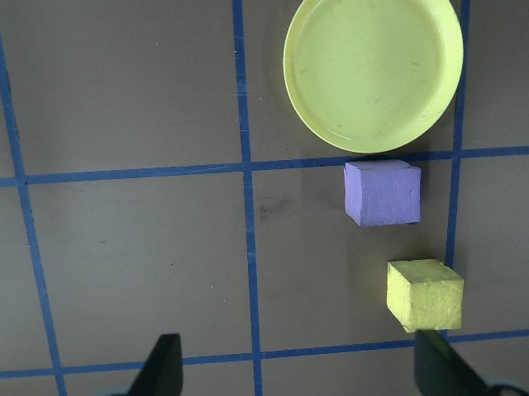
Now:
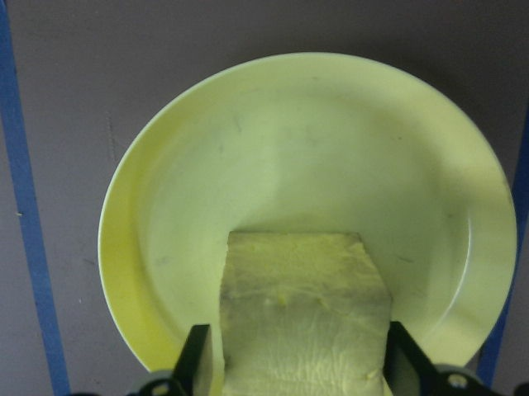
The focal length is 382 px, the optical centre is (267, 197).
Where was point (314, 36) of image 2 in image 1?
out of view
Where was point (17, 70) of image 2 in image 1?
out of view
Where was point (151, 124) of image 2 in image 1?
out of view
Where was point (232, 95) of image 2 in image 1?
out of view
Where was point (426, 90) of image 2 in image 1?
out of view
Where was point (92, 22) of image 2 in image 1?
out of view
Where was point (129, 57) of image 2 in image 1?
out of view
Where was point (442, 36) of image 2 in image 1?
out of view
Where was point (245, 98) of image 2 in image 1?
out of view
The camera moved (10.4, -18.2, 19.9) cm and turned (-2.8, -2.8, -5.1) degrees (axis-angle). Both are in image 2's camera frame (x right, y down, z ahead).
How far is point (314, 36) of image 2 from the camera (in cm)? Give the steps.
In image 1: out of view, so can't triangulate
Depth ~ 16.4 cm
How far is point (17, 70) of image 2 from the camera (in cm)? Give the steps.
In image 1: out of view, so can't triangulate
Depth ~ 17.0 cm
